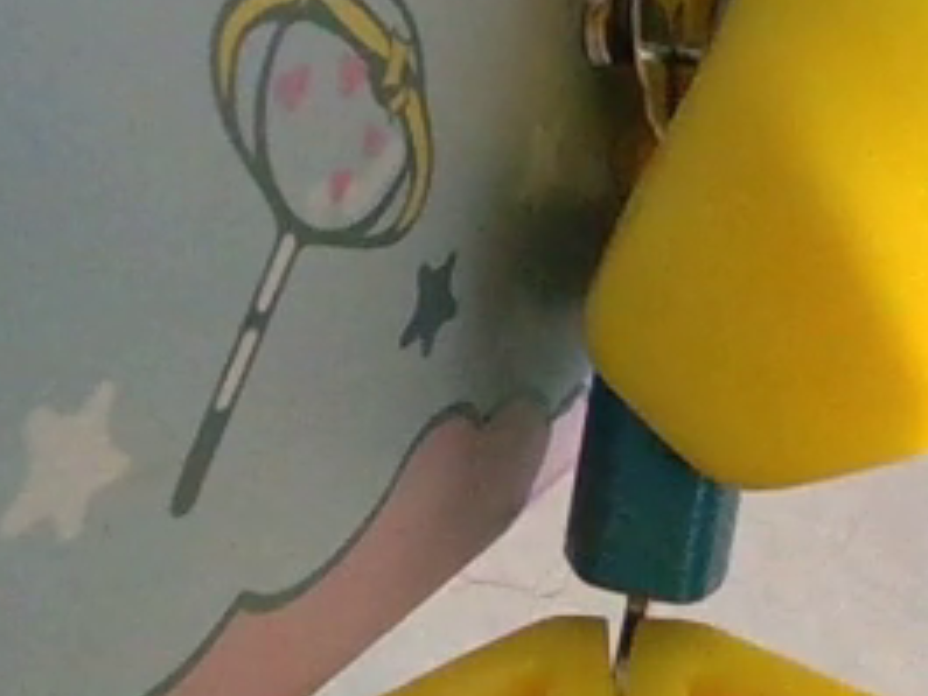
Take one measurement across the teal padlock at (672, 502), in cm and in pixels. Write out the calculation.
Actual size ≈ 1.0 cm
Edge pixels: (576, 485), (738, 515)
Size in the image = √((738 − 576)² + (515 − 485)²) = 165 px
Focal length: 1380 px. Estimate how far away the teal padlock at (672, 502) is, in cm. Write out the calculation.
Distance from the camera = focal length × actual size ÷ size in the image = 1380 × 1.0 ÷ 165 = 8.4 cm
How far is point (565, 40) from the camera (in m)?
0.08
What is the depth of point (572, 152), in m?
0.09
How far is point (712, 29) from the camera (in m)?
0.09
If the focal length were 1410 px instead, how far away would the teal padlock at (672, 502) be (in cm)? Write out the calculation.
Distance from the camera = focal length × actual size ÷ size in the image = 1410 × 1.0 ÷ 165 = 8.5 cm
